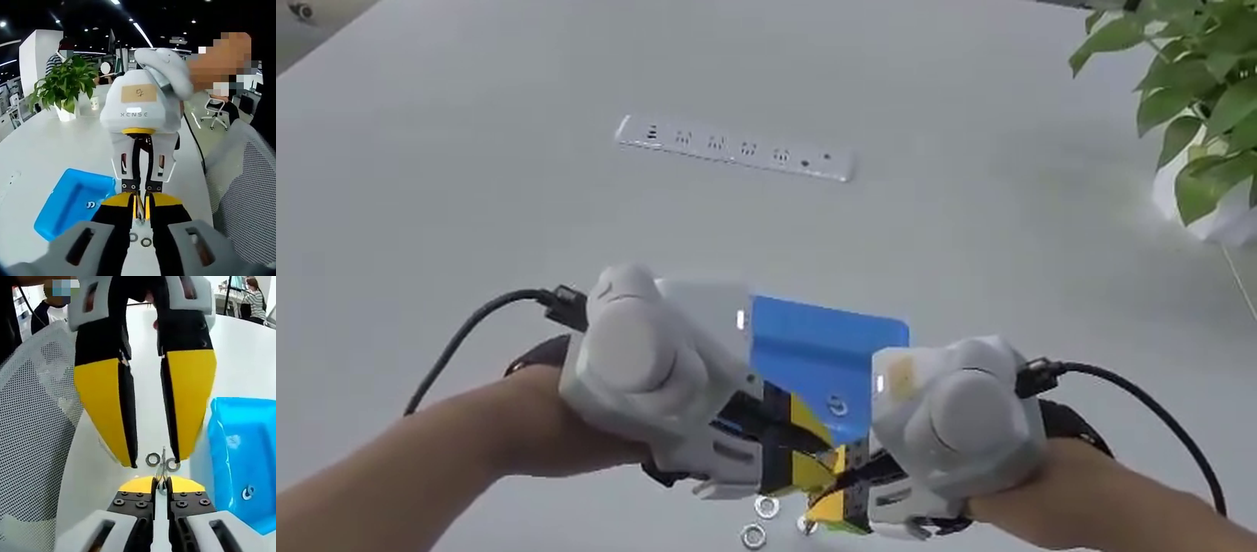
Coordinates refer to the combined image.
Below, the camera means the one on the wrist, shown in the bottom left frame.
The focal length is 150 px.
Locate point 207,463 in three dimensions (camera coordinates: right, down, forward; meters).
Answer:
(0.087, 0.066, 0.166)

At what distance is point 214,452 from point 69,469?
7.97 inches

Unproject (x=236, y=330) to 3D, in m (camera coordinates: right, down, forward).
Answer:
(0.366, -0.331, 0.402)

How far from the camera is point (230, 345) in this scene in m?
0.332

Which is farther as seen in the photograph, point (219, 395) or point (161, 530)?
point (219, 395)

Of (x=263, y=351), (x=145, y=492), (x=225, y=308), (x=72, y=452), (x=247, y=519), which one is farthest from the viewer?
(x=225, y=308)

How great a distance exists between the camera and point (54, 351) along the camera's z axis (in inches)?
9.32

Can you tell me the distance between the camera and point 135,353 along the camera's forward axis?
342 millimetres

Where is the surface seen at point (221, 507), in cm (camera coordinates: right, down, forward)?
(8.2, 10.0, 11.1)

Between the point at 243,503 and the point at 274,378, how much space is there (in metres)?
0.313

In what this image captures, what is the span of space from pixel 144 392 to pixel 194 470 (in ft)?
0.509

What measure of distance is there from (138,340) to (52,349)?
249mm

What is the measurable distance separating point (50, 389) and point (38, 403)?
3.4 cm

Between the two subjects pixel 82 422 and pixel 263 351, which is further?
pixel 263 351

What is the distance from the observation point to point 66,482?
17.9cm

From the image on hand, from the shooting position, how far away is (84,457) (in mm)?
200

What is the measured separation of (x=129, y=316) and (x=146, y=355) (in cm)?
40.1

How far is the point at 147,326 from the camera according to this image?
17.85 inches

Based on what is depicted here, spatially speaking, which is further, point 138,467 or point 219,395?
point 219,395

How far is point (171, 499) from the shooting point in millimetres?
77

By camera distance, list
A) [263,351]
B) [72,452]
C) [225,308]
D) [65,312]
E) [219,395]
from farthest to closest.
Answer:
[225,308] → [65,312] → [263,351] → [219,395] → [72,452]

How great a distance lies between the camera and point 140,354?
33.6cm

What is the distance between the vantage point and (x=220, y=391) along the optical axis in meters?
0.232
